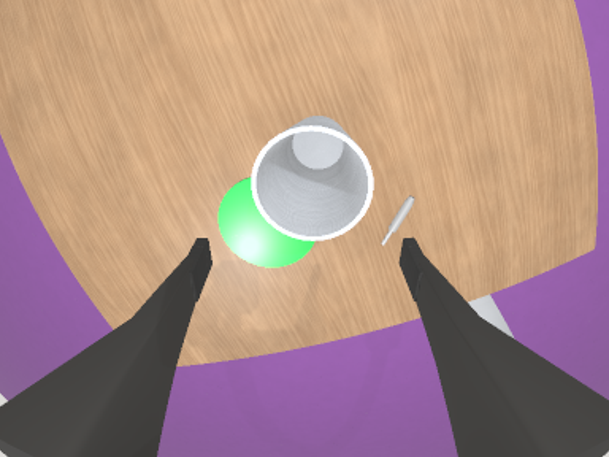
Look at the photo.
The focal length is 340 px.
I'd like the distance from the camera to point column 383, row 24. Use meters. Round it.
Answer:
0.23 meters
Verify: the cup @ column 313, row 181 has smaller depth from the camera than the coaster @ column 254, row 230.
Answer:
yes
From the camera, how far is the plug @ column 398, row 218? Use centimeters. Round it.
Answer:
30 centimeters
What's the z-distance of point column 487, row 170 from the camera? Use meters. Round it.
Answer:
0.28 meters
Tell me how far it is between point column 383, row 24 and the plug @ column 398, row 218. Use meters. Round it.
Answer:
0.17 meters
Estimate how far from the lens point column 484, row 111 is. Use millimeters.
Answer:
256 millimeters
